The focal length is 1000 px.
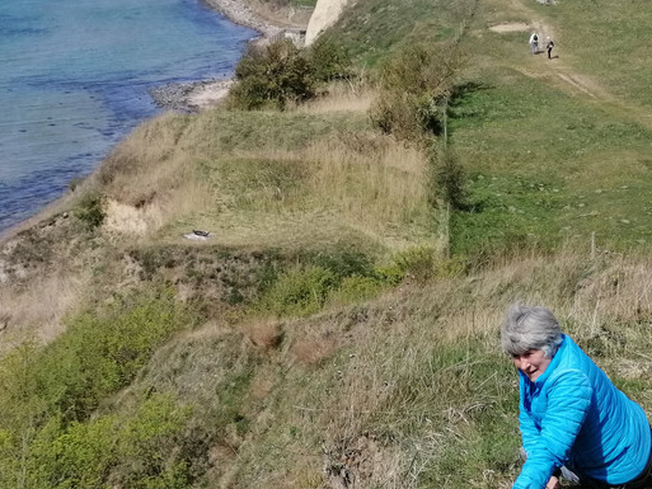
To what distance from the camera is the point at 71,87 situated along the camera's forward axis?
55.2 meters

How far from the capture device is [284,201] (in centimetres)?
2024

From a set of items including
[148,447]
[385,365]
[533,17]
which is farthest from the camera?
[533,17]

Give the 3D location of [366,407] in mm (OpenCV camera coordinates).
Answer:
(350, 1412, 8621)

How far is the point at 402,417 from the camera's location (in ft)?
27.0

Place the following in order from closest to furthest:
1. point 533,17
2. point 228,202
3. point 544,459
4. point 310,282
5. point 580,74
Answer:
point 544,459 → point 310,282 → point 228,202 → point 580,74 → point 533,17

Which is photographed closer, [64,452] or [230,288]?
[64,452]

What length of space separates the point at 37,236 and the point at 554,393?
18.4 m

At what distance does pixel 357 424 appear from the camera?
829 centimetres

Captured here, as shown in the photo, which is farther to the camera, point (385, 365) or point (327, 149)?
point (327, 149)

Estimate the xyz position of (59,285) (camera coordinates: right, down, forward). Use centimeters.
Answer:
(-501, 81, 1988)

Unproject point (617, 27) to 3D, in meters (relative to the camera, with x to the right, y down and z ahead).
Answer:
(10.17, -7.62, 34.69)

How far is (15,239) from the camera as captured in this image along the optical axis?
75.2ft

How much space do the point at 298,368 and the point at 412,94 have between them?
47.7 ft

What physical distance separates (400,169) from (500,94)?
28.2ft

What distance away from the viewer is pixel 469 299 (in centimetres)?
1261

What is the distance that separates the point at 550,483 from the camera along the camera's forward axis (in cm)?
604

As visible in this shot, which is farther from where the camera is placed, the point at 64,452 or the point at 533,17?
the point at 533,17

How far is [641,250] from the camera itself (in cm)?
1636

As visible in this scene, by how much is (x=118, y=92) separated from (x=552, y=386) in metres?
50.4

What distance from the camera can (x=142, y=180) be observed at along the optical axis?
22.2m

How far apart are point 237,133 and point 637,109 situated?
11155 mm

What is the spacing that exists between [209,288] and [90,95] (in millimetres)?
37678
